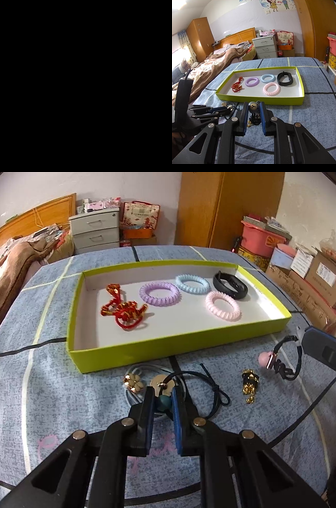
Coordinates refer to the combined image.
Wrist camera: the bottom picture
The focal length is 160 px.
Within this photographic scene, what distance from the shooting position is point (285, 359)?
0.554ft

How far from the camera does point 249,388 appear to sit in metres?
0.13

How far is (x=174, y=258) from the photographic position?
31.2 centimetres

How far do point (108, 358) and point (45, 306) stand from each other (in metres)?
0.17

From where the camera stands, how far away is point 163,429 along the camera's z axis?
0.11 meters

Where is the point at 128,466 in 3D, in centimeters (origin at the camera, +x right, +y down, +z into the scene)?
(-2.8, 9.1, 8.6)

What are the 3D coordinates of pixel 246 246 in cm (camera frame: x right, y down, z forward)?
(55.0, -66.4, 88.0)

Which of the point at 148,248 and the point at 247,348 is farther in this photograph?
the point at 148,248

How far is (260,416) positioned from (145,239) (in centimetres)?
163.4

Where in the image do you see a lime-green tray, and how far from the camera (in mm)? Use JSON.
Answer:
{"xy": [123, 353], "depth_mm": 123}

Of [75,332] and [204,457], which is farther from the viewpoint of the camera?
[75,332]

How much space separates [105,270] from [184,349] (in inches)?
6.39

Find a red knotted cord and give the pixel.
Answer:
(123,313)

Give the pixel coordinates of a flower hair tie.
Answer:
(134,383)

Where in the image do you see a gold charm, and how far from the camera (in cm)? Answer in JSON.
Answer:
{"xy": [250, 384], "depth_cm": 13.2}

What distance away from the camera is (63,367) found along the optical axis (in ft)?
0.42

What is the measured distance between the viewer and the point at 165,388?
12.3 centimetres

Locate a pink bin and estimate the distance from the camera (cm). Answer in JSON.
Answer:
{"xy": [260, 239], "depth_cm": 75.1}

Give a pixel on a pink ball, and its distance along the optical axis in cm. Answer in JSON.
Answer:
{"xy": [265, 359], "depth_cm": 13.1}

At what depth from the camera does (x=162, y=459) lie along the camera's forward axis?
9.2 centimetres

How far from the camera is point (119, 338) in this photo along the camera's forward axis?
0.517ft

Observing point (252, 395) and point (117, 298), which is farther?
point (117, 298)

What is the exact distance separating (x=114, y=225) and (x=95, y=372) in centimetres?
128.0
